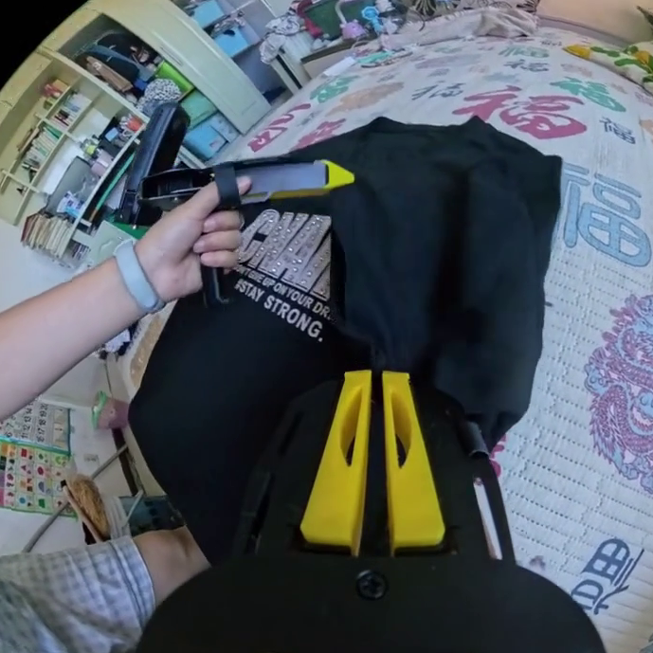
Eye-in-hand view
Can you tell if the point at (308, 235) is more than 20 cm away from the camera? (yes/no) Yes
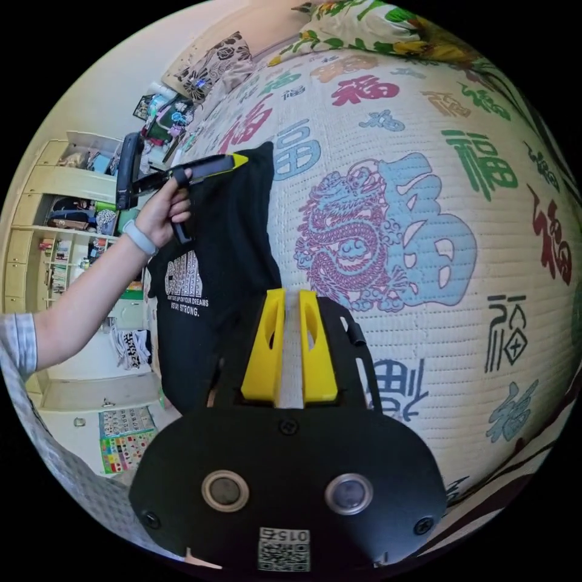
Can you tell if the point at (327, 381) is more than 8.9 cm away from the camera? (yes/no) No
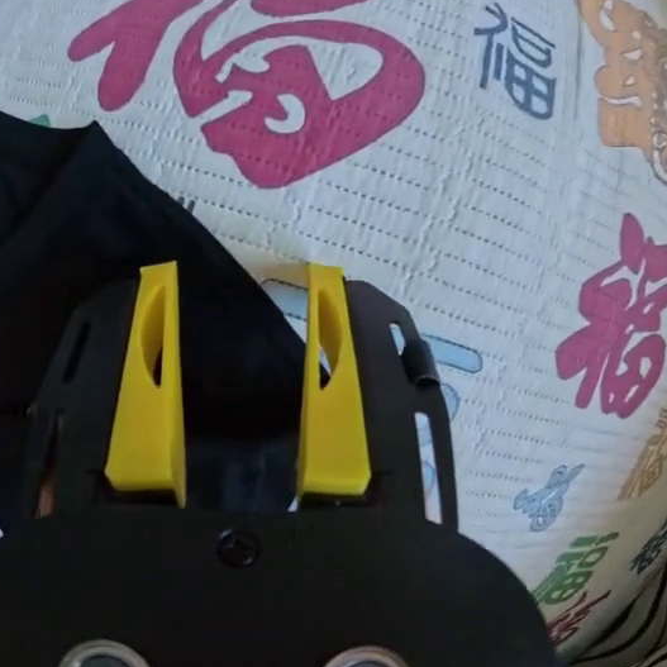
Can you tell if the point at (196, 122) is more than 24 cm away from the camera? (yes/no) No
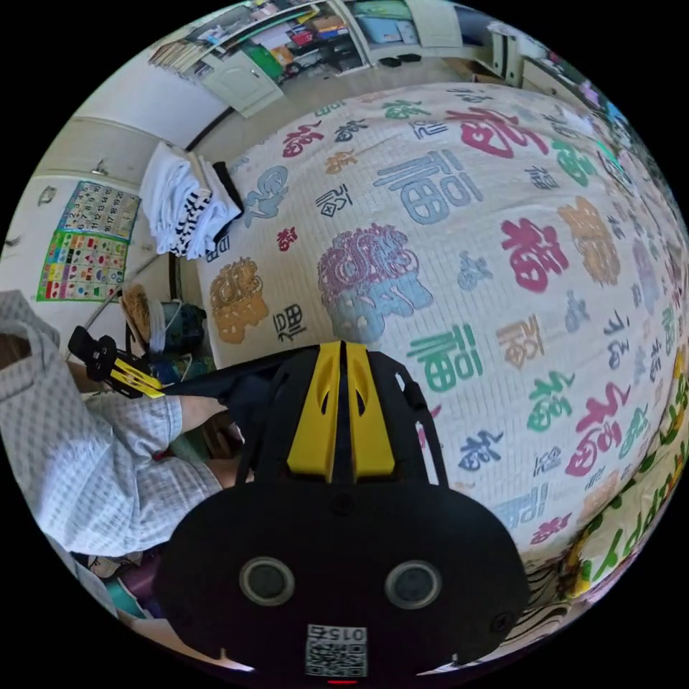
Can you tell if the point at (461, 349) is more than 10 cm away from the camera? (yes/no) Yes
